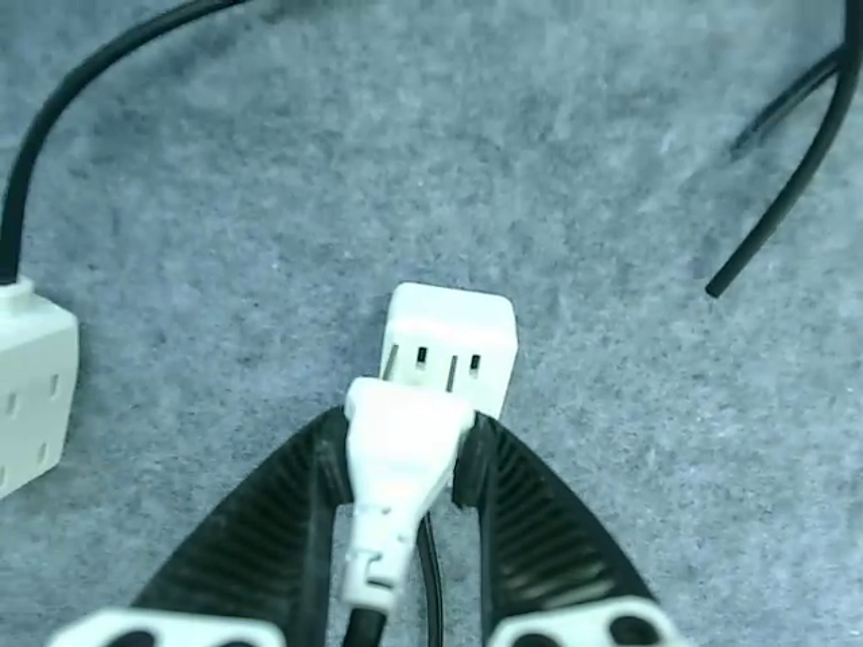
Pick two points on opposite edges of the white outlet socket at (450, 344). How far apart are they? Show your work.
True size: about 2.9 cm
Endpoints: (386, 328), (514, 361)
Apparent size = sqrt((514 - 386)^2 + (361 - 328)^2) = 132 px
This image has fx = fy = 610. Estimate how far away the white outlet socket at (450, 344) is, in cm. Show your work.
Distance = focal length * true size / apparent size = 610 * 2.9 / 132 = 13.4 cm
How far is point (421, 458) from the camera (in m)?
0.12
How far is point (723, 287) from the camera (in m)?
0.14
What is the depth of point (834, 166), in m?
0.14
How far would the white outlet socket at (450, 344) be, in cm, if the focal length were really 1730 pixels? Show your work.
Distance = focal length * true size / apparent size = 1730 * 2.9 / 132 = 38.0 cm
